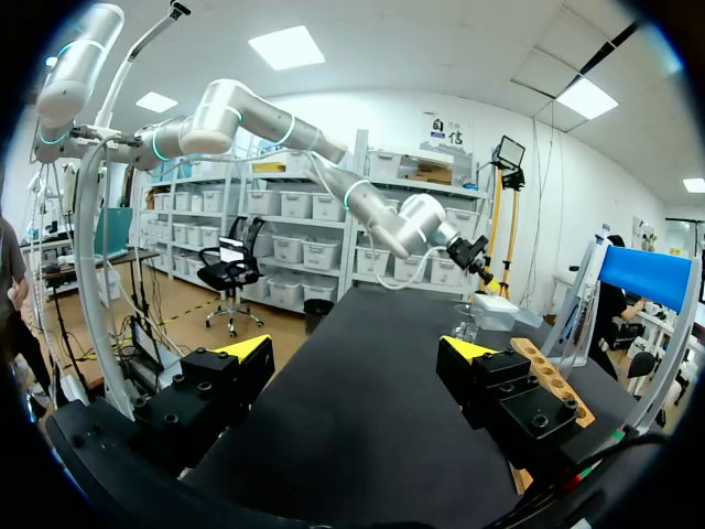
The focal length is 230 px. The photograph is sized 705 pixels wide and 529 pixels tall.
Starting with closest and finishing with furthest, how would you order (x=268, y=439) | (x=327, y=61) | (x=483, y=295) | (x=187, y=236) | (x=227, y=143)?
(x=268, y=439) → (x=227, y=143) → (x=483, y=295) → (x=327, y=61) → (x=187, y=236)

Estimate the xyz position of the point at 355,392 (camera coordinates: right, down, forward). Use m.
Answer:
(-0.002, 0.192, 0.290)

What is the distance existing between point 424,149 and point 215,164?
2.324m

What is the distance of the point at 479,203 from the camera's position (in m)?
2.016

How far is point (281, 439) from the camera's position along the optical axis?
18.7 centimetres

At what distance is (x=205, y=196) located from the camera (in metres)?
2.232

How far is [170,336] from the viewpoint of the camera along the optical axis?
1319 millimetres

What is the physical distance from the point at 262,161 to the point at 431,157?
166.4 cm

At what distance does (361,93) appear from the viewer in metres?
2.245

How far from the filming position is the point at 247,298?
7.389 ft

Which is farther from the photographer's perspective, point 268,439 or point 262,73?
point 262,73

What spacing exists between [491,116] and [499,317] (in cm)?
261.9

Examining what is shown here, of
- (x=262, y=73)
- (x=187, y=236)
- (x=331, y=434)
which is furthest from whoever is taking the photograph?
(x=187, y=236)

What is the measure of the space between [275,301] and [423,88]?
2.806m

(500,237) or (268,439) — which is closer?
(268,439)

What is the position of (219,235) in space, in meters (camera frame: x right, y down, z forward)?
(-1.484, -0.238, 2.201)

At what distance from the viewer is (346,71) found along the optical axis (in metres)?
1.921

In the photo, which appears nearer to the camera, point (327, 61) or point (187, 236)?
point (327, 61)

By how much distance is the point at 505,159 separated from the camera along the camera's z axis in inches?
56.80

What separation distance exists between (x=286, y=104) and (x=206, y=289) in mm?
2565

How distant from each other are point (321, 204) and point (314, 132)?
1396 millimetres

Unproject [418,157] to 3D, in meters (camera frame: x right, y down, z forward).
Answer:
(0.530, -0.868, 1.839)

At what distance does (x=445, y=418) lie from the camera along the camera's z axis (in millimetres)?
236
